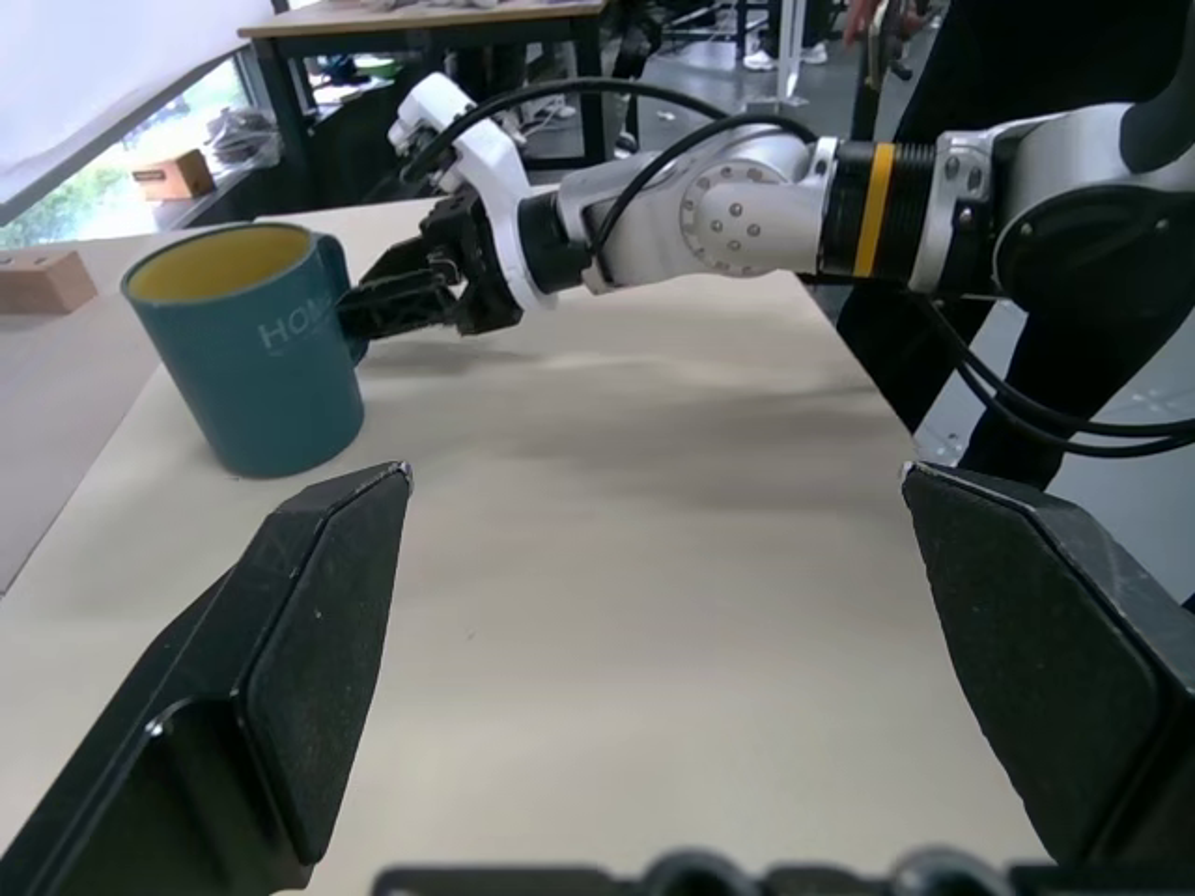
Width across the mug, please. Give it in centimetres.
about 7.8 cm
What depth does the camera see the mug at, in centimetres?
about 29.0 cm
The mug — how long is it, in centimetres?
about 11.4 cm
